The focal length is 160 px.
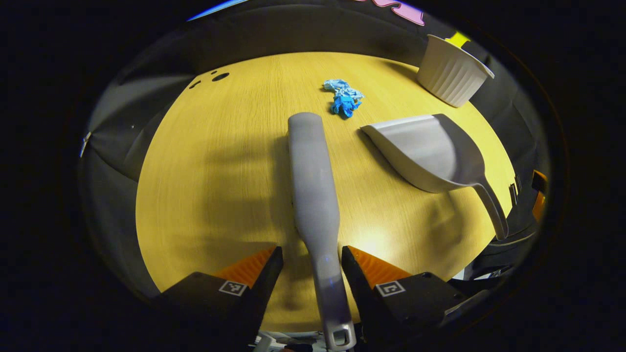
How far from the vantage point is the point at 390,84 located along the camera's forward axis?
272 mm

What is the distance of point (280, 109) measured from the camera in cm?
22.0

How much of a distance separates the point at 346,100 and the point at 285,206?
0.189 metres

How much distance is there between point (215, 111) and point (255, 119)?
0.098 m

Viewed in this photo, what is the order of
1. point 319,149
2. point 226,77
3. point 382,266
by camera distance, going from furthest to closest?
point 226,77 > point 319,149 > point 382,266

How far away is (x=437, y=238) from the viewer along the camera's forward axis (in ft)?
0.470

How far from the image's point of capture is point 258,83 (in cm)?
25.4

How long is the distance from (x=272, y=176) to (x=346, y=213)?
9.5cm

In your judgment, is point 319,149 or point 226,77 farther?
point 226,77

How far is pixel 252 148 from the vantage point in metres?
0.190

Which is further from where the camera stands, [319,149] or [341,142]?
[341,142]

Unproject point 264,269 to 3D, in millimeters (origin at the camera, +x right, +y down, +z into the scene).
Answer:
(-35, 75, 93)

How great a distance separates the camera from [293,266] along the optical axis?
0.135 metres

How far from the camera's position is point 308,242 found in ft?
0.350

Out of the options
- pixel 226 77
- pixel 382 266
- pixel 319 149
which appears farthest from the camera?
pixel 226 77

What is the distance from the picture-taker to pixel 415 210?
6.33 inches

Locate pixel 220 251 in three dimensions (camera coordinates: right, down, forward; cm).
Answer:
(-10.4, 9.2, 13.7)

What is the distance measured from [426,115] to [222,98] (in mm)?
404

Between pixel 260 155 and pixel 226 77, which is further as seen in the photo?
pixel 226 77

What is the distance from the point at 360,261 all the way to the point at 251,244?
4.32 inches

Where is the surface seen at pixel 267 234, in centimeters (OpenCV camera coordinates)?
(-4.7, 6.5, 14.8)

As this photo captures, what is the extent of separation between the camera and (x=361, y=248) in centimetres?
14.6

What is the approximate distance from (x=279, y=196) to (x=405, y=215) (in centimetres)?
14.9
